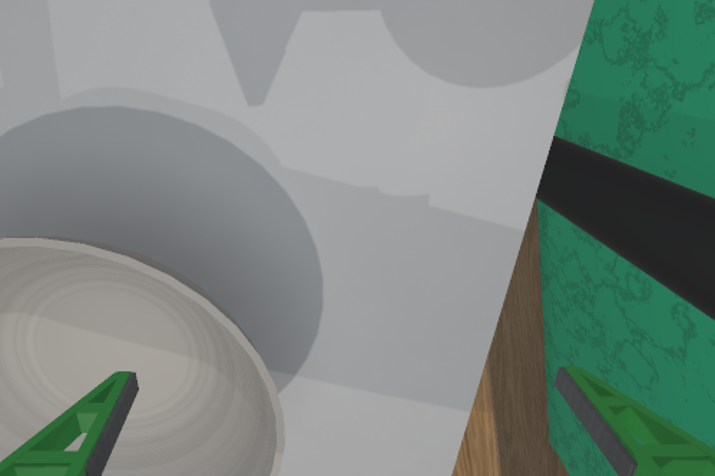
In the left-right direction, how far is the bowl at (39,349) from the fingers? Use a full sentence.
To line the gripper up with the bowl, it needs to move 0.129 metres left.

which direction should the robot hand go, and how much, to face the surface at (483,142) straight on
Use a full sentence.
To aim the arm at the surface at (483,142), jog it 0.060 metres right and 0.037 metres up.

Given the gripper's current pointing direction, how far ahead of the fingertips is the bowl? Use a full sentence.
The approach depth from the fingertips to the bowl is about 0.074 metres.

